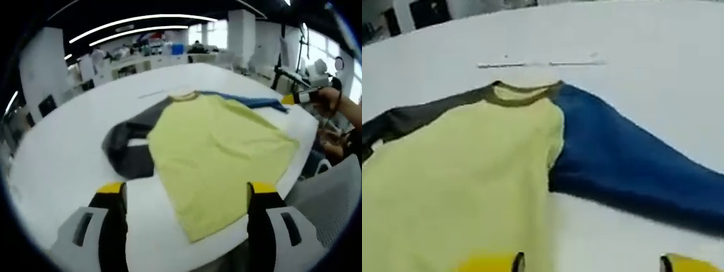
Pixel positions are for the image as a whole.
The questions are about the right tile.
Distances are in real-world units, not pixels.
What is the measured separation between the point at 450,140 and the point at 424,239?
0.519ft

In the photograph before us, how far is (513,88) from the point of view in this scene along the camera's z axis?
0.460 m

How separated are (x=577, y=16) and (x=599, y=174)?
683 millimetres

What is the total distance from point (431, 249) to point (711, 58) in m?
0.527

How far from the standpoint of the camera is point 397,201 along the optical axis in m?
0.300

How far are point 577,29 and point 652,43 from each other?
0.224m

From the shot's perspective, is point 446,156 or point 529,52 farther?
point 529,52

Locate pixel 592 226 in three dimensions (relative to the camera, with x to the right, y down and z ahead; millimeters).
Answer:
(42, 78, 228)

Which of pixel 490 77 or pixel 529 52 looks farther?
pixel 529 52

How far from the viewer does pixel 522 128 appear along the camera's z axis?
355mm

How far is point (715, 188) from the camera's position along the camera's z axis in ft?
0.685

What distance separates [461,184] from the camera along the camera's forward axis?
302mm

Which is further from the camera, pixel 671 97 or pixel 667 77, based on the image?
pixel 667 77

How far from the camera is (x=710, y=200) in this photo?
20.0cm

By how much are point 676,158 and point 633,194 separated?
0.216 ft

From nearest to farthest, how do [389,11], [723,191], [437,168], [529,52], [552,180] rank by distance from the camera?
[723,191] → [552,180] → [437,168] → [529,52] → [389,11]

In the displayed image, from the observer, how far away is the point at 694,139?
0.282 meters

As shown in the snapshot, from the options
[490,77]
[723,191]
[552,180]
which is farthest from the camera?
[490,77]

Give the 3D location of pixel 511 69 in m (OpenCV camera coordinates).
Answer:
(-0.066, -0.134, 0.551)

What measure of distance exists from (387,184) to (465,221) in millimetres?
152

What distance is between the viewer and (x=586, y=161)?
28.2cm

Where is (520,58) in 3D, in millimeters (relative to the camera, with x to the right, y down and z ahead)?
(-51, -167, 589)

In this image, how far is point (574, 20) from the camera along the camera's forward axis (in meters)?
0.781
